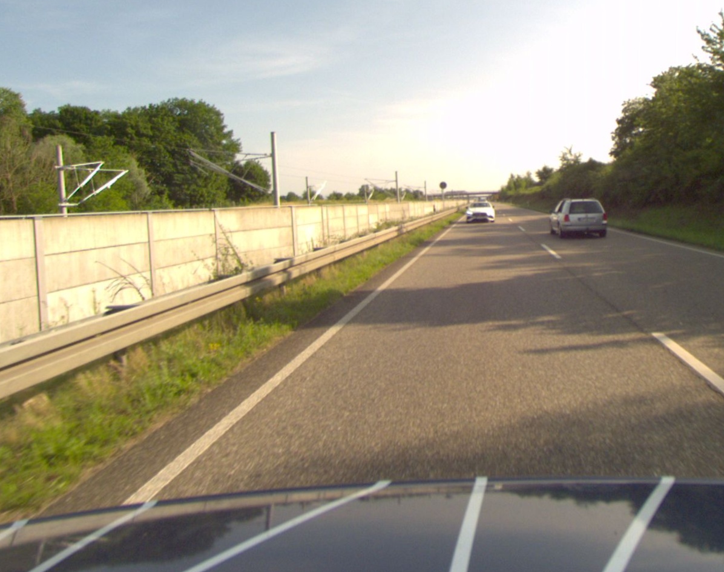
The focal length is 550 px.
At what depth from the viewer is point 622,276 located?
10.2 m

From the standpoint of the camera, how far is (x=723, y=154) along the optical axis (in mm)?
21012

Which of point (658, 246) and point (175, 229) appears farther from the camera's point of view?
point (175, 229)

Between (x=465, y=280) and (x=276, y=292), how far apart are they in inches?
170

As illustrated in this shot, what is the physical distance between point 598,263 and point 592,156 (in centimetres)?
5686

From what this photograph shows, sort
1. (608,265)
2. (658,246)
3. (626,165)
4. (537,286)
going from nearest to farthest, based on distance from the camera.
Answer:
(537,286) < (608,265) < (658,246) < (626,165)

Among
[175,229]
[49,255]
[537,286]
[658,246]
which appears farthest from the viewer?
[175,229]

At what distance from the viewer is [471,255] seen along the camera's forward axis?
51.7ft

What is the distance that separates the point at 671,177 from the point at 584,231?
15362 millimetres

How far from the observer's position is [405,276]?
1232 centimetres

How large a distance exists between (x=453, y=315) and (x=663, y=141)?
30437mm

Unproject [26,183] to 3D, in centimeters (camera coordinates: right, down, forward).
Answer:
(-3893, -1306, 7639)

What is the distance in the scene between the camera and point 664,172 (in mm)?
27891

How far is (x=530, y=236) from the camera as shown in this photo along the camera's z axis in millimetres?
21538

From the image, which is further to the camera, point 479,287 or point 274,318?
point 479,287

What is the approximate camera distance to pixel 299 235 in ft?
101

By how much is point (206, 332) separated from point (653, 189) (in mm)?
29896

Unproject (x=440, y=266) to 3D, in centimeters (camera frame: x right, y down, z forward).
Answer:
(210, -49, 1384)

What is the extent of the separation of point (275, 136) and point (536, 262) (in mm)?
23286

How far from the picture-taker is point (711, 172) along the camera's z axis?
75.0 feet

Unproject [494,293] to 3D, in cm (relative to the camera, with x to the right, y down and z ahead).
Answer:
(239, 14, 949)

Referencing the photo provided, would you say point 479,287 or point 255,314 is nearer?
point 255,314

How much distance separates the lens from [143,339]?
550 cm
